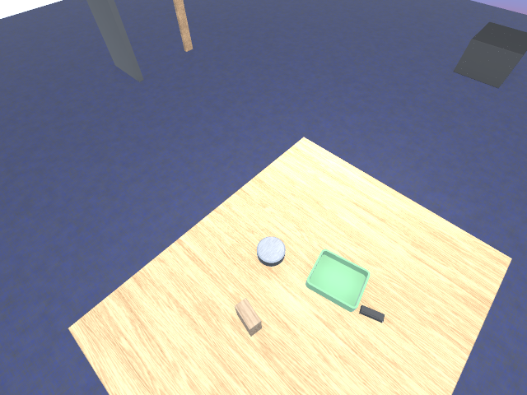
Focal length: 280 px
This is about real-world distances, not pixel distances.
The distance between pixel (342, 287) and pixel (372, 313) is 10 cm.
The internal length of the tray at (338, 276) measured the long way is 14 cm.
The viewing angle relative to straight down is 36°.
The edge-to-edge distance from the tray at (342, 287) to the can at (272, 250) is 9 cm.
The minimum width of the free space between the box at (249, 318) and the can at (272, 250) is 13 cm.
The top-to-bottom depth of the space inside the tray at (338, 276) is 3 cm.
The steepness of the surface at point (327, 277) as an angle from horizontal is 0°.
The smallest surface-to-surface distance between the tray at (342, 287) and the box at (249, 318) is 17 cm.
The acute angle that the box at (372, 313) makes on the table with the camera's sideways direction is 24°.
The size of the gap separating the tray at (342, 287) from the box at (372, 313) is 1 cm.
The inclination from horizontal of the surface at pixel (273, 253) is 0°.
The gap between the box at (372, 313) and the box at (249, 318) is 26 cm.
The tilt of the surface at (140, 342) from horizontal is 0°.
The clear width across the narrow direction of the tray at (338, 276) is 11 cm.
